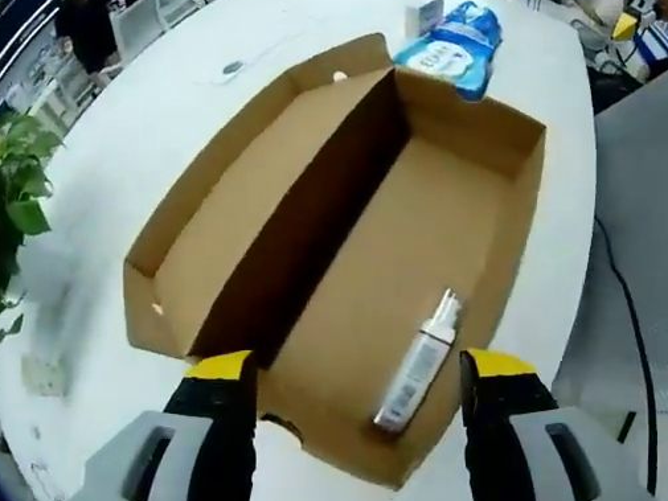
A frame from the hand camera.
How much depth separates the shoe box at pixel [364, 274] from the white table at pixel [192, 103]? (Unit: cm)
=> The white table at pixel [192, 103] sits 13.5 centimetres further back.
What depth would a depth sensor at the camera report for the point at [573, 271]? (Unit: cm)
=> About 20.9 centimetres from the camera.
Distance, the shoe box at pixel [364, 274] to the white table at pixel [192, 103]? (Unit: cm)
=> It's about 39.8 centimetres.
